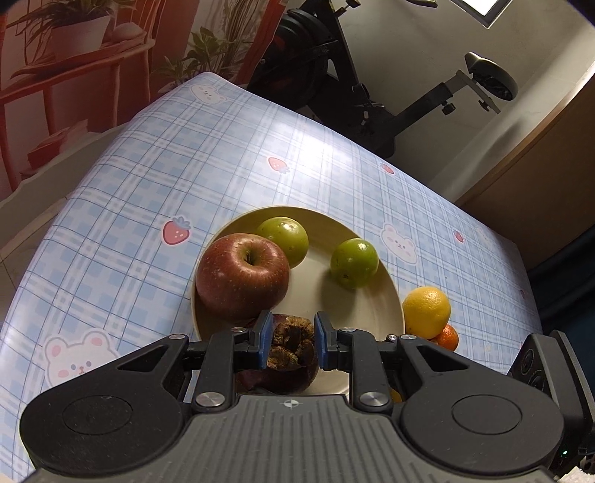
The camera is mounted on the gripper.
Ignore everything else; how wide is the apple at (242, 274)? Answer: 6 cm
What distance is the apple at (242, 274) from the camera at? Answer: 17 cm
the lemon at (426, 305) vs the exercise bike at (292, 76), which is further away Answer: the exercise bike
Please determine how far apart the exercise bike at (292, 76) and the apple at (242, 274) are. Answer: 108 cm
